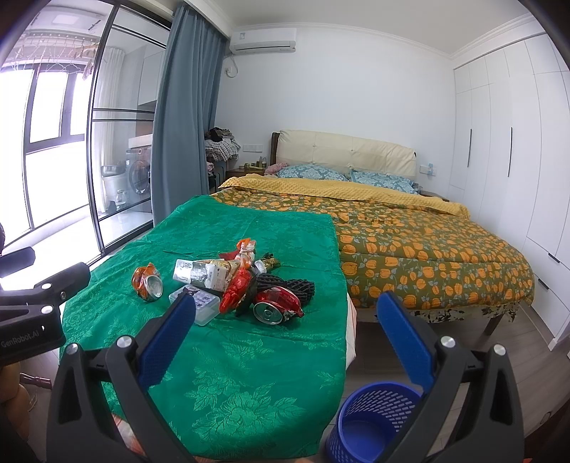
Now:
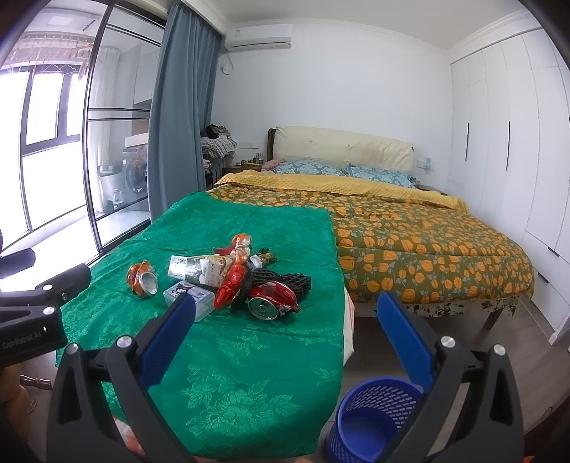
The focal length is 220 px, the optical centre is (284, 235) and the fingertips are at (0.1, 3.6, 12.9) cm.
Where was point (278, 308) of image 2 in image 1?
[282, 313]
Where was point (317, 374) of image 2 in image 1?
[320, 377]
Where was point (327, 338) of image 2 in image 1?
[330, 342]
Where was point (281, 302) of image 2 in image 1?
[286, 307]
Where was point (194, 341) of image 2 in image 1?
[199, 344]
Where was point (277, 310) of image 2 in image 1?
[282, 315]
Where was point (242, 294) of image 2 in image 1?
[247, 299]
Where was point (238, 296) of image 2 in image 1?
[243, 301]
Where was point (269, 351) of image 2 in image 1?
[273, 355]
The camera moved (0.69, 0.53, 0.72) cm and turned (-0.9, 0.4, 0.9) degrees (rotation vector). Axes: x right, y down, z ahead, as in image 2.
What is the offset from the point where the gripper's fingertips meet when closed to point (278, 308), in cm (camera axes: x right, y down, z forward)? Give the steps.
Same point in image 1: (282, 313)
Lens distortion: small
With the camera's turn undone = (282, 313) rotated by (0.9, -0.4, -0.9) degrees = (282, 309)
Shift in x = 282 − 278 = 4 px, too small to triangulate
Depth ≈ 34.0 cm
Right of the camera ≈ -1.0 cm
Down from the camera ≈ 11.8 cm
From the fingertips = (right, down, depth) − fingertips = (-1.0, 11.8, 34.0) − (0.1, 3.6, 12.9) = (-1.1, 8.2, 21.1) cm
Would the fingertips close on that exact spot? no
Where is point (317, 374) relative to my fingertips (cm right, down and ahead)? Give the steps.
Same point in image 1: (320, 377)
Lens distortion: too large to triangulate
Depth ≈ 25.7 cm
Right of the camera ≈ 4.5 cm
Down from the camera ≈ 19.3 cm
From the fingertips = (right, down, depth) − fingertips = (4.5, 19.3, 25.7) − (0.1, 3.6, 12.9) = (4.4, 15.7, 12.8) cm
Would the fingertips close on that exact spot? no
